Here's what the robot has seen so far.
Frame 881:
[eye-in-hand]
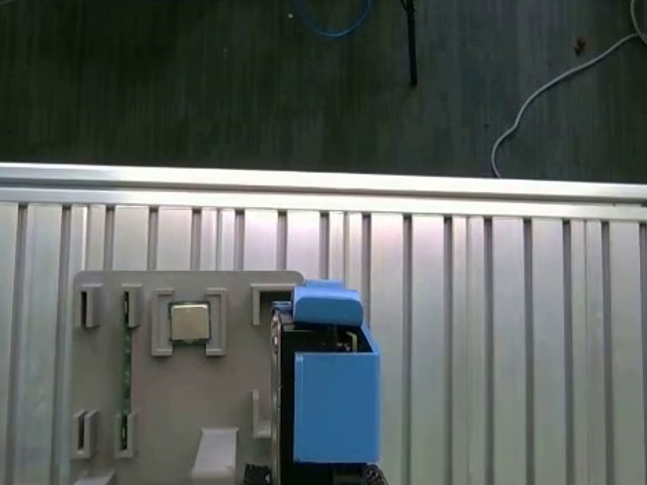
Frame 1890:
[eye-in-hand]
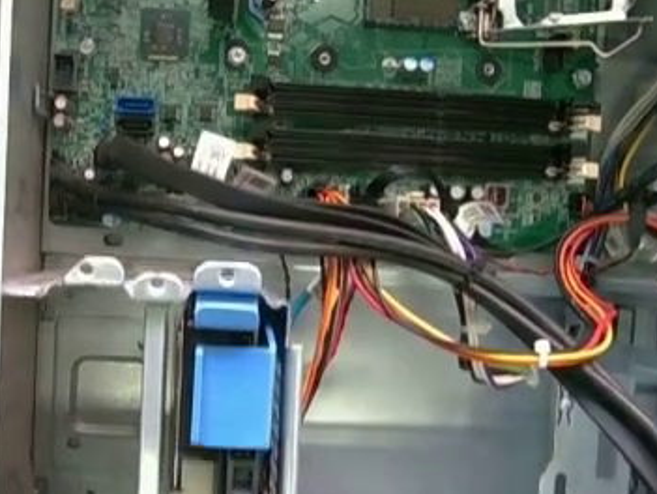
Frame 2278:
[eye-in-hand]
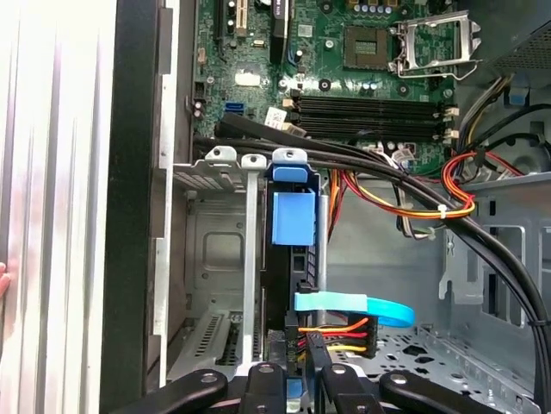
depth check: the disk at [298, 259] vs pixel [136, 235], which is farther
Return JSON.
{"result": "disk at [298, 259]"}
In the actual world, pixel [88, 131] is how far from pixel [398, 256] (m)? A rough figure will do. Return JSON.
{"result_m": 0.3}
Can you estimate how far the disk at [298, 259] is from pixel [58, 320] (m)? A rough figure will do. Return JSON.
{"result_m": 0.3}
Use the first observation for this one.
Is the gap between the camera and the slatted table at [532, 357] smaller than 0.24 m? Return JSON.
{"result": false}
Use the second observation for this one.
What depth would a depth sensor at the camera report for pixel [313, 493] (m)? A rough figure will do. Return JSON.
{"result_m": 0.4}
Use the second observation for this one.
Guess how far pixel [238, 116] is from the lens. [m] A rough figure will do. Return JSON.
{"result_m": 0.3}
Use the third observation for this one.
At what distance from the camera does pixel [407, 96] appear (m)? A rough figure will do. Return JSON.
{"result_m": 0.3}
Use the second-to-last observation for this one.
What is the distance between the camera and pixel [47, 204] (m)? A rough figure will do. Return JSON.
{"result_m": 0.3}
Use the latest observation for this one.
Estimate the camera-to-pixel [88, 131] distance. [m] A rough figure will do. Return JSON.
{"result_m": 0.3}
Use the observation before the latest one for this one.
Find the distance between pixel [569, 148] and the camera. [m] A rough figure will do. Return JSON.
{"result_m": 0.3}
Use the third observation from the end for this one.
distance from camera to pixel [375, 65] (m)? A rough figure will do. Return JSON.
{"result_m": 1.4}
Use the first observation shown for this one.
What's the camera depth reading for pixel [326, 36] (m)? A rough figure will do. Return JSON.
{"result_m": 1.4}
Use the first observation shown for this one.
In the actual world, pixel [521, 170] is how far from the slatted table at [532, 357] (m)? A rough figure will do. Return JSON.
{"result_m": 1.0}
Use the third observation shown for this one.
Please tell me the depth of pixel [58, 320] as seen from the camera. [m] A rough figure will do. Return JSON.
{"result_m": 0.3}
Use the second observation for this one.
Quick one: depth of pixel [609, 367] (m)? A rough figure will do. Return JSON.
{"result_m": 0.3}
